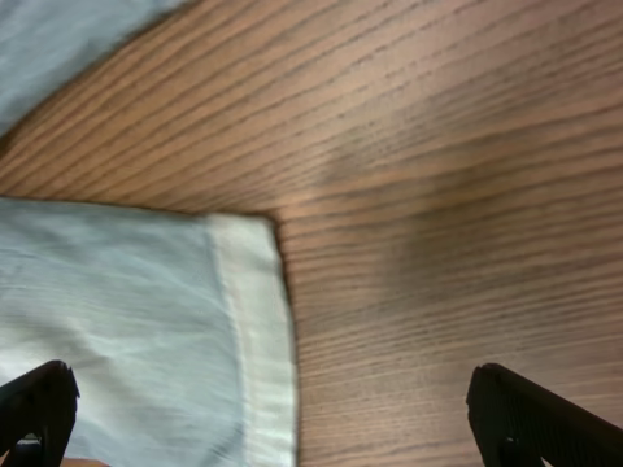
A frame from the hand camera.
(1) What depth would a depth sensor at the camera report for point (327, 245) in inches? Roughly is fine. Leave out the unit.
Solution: 9
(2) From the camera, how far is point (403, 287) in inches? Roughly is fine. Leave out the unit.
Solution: 9
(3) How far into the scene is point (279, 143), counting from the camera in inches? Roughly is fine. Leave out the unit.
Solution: 9
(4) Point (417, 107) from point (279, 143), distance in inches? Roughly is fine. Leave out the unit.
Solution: 3
